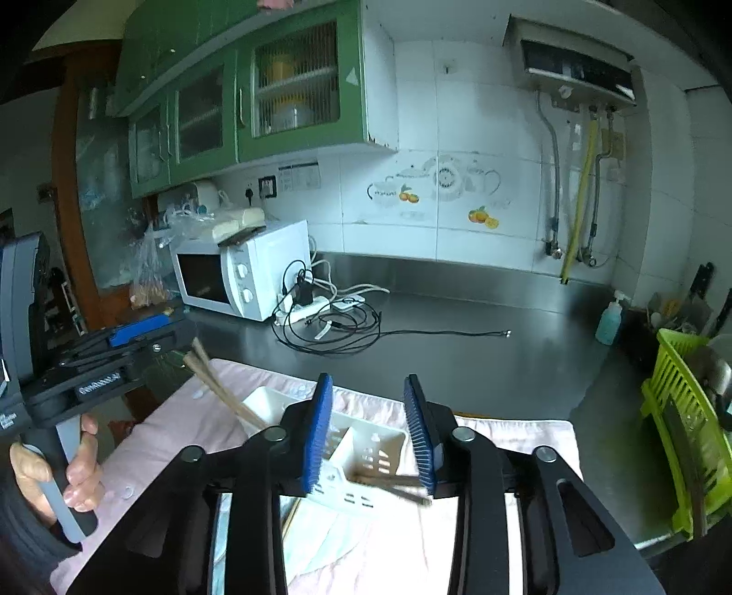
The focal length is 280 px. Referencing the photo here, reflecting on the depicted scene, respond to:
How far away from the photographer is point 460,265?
2.877 feet

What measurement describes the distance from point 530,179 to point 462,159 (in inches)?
8.68

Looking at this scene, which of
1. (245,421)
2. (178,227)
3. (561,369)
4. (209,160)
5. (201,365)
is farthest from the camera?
(178,227)

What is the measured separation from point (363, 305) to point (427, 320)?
20.7 centimetres

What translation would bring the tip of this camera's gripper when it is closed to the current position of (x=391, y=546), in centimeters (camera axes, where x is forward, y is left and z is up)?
(12.9, -3.2, -25.6)

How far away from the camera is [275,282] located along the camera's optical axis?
809 mm

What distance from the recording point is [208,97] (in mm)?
581

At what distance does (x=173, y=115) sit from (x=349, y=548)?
1.216 meters

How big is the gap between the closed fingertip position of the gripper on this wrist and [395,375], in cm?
47.7

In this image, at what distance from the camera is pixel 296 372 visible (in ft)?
1.985

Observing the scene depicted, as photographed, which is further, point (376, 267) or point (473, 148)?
point (376, 267)

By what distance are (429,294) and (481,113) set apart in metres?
0.636

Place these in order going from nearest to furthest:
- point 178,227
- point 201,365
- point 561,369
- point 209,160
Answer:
point 201,365
point 561,369
point 209,160
point 178,227

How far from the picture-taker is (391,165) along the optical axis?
81.8cm

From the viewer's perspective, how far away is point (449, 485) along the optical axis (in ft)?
0.210

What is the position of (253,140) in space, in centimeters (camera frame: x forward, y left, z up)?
(59.2, 29.1, 44.3)

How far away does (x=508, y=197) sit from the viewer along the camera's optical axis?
29.08 inches

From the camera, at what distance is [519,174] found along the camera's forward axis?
691 mm

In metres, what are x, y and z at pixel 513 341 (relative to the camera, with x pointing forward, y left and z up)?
(0.681, -0.397, -0.080)

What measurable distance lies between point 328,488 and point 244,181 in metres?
1.133

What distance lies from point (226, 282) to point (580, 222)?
3.567 ft

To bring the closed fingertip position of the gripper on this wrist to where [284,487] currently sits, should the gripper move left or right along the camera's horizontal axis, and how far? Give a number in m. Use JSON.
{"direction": "left", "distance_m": 0.023}

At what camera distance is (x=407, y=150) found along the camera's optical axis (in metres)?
0.779

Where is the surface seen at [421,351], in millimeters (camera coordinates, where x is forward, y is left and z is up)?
(664, -135, -97)

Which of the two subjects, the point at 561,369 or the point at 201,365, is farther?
the point at 561,369

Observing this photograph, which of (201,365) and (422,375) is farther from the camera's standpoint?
(422,375)

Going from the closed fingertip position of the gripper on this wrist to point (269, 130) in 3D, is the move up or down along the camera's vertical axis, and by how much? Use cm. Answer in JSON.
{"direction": "up", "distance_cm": 54.9}
